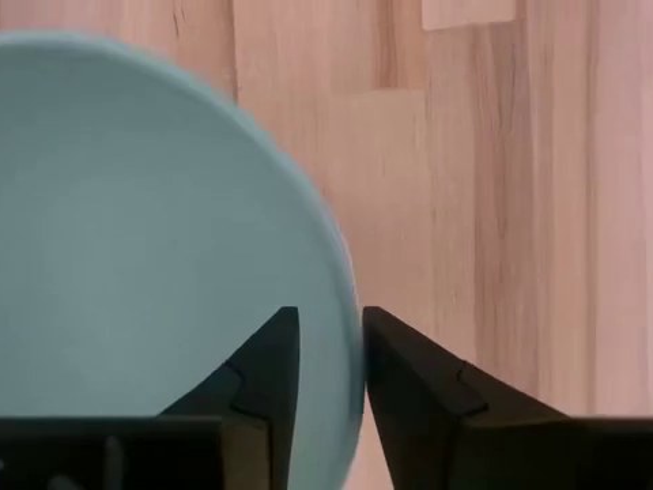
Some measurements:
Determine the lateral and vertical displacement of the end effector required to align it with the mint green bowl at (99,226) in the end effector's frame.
left by 7 centimetres, then up by 1 centimetre
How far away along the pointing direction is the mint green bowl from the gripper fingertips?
approx. 3 centimetres
